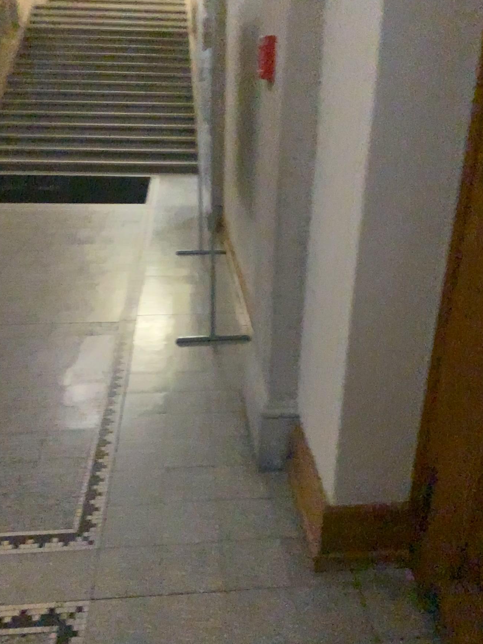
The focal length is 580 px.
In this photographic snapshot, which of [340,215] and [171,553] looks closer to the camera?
[340,215]

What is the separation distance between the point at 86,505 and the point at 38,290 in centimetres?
237

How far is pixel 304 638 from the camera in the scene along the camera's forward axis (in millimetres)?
1626

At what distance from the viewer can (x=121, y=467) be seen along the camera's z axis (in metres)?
2.30

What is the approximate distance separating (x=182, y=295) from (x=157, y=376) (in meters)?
1.16

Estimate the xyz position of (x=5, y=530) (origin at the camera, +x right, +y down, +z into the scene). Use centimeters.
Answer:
(-79, 70, 195)

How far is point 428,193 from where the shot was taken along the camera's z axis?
4.76ft

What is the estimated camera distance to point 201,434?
2.52 m

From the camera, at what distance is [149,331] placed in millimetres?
3501

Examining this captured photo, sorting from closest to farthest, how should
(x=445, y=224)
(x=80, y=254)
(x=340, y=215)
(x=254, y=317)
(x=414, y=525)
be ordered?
(x=445, y=224) < (x=340, y=215) < (x=414, y=525) < (x=254, y=317) < (x=80, y=254)

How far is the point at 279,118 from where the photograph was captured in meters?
1.86

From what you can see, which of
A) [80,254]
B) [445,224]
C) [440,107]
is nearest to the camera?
[440,107]

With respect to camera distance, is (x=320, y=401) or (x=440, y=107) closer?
(x=440, y=107)

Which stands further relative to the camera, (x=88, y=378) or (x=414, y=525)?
(x=88, y=378)

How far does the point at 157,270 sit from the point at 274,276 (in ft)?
8.53

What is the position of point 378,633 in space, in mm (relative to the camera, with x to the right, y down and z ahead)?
(384, 868, 1647)

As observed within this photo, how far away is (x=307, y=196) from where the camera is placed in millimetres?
1941

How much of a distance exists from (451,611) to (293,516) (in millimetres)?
635

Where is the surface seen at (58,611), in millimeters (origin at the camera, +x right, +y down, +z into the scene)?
(-524, 826, 1679)

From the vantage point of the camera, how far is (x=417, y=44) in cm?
131

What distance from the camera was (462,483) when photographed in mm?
1477

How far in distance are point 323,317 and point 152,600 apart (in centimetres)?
99

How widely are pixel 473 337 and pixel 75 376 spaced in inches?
83.6
